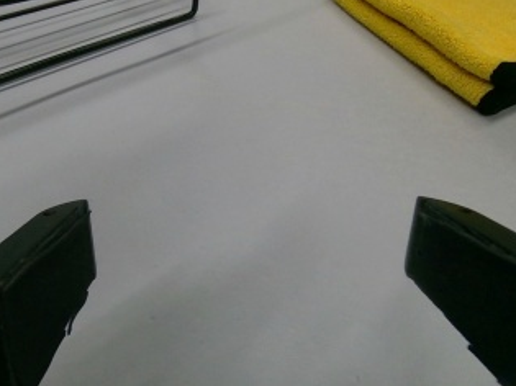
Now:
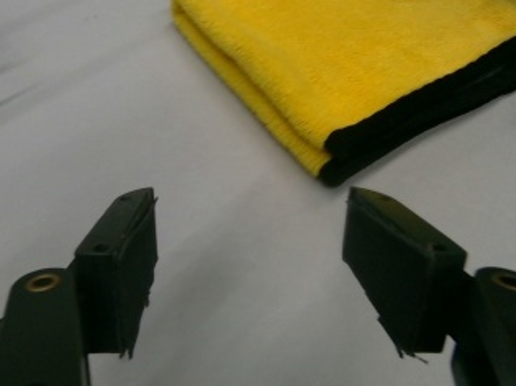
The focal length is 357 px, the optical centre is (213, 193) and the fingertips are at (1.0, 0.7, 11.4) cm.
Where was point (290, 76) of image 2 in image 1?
[459, 25]
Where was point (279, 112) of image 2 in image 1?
[443, 55]
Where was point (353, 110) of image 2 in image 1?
out of view
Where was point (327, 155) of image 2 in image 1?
[490, 85]
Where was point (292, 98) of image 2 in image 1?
[460, 41]
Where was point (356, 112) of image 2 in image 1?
out of view
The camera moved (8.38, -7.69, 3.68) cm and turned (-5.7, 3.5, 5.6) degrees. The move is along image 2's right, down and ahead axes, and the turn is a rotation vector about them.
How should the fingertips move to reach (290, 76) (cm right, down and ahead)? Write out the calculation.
Same point in image 1: (459, 25)
Lens distortion: small
Corrected for the turn = (459, 25) rotated by (5.7, -3.5, -5.6) degrees = (421, -36)
Parallax in x = 421 - 290 = 131 px
Pixels from centre = 421 - 213 = 208 px
Depth = (focal length * move right - pixels from centre * move ahead) / parallax = (357 * 8.38 - 208 * 3.68) / 131 = (2991.66 - 765.44) / 131 = 2226.22 / 131 = 17.0 cm
Right of the camera = (x - centre x) * depth / focal length = (290 - 213) * 17.0 / 357 = 3.7 cm
Down from the camera = (y - centre y) * depth / focal length = (76 - 193) * 17.0 / 357 = -5.6 cm
Offset = (right, down, depth) - fingertips = (3.7, -5.6, 17.0) - (1.0, 0.7, 11.4) = (2.7, -6.3, 5.6) cm
Is that point where the fingertips would close? no
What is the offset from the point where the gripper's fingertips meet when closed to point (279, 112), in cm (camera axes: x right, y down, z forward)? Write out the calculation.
Same point in image 1: (443, 55)
Lens distortion: small
Corrected for the turn = (443, 55) rotated by (5.7, -3.5, -5.6) degrees = (407, -3)
Parallax in x = 407 - 279 = 128 px
Pixels from centre = 407 - 213 = 194 px
Depth = (focal length * move right - pixels from centre * move ahead) / parallax = (357 * 8.38 - 194 * 3.68) / 128 = (2991.66 - 713.92) / 128 = 2277.74 / 128 = 17.8 cm
Right of the camera = (x - centre x) * depth / focal length = (279 - 213) * 17.8 / 357 = 3.3 cm
Down from the camera = (y - centre y) * depth / focal length = (112 - 193) * 17.8 / 357 = -4.0 cm
Offset = (right, down, depth) - fingertips = (3.3, -4.0, 17.8) - (1.0, 0.7, 11.4) = (2.3, -4.7, 6.4) cm
Is that point where the fingertips would close? no
